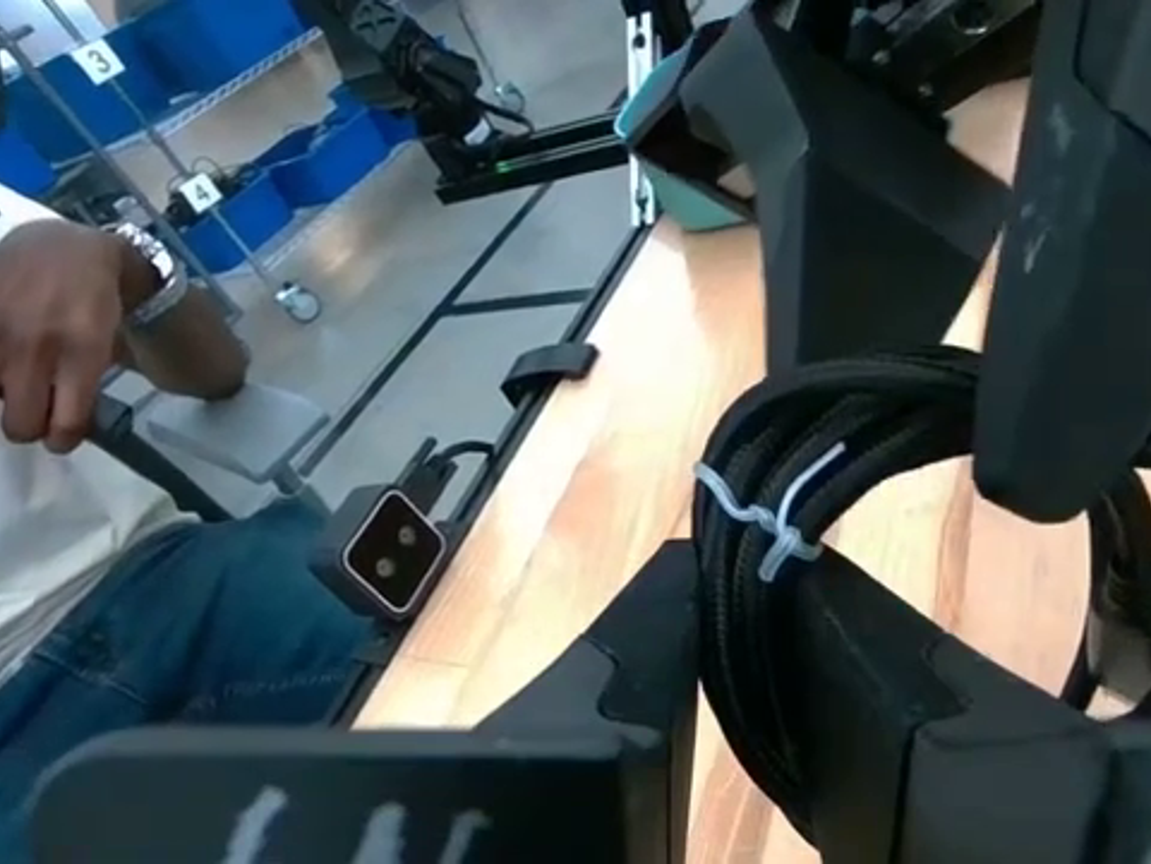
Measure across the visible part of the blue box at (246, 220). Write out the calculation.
True span ≈ 36.1 cm
Opposite edges: (199, 255), (280, 196)
Span in pixels = √((280 - 199)² + (255 - 196)²) = 100 px
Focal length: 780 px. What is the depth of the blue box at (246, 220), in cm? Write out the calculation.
Depth = focal length · true span / span in pixels = 780 · 36.1 / 100 = 281.6 cm
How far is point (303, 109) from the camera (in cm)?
322.1
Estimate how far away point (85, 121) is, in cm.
229.1
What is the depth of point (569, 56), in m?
3.667
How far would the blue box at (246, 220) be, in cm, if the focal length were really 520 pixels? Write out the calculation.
Depth = focal length · true span / span in pixels = 520 · 36.1 / 100 = 187.7 cm
